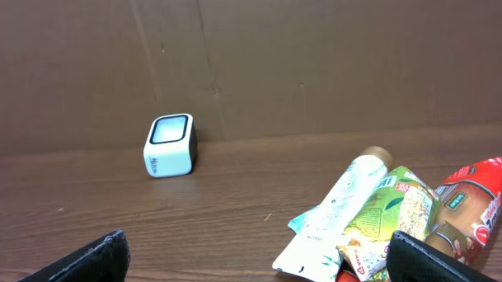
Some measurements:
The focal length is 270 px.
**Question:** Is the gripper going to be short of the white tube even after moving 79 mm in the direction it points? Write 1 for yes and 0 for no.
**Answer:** 1

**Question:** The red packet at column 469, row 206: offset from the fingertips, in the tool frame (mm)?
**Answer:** 223 to the right, 101 down and 158 forward

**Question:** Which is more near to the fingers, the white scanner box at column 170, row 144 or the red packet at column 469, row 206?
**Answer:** red packet

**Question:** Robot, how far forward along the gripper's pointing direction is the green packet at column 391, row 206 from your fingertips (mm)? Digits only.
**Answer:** 136

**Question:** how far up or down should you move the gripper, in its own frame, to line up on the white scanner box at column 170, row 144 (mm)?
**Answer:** 135 down

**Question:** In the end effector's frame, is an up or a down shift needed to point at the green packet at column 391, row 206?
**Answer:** down

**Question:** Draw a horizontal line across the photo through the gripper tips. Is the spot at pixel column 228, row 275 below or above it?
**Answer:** below

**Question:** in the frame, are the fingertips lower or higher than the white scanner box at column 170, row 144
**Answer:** lower

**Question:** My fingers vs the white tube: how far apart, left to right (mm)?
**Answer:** 90 to the right

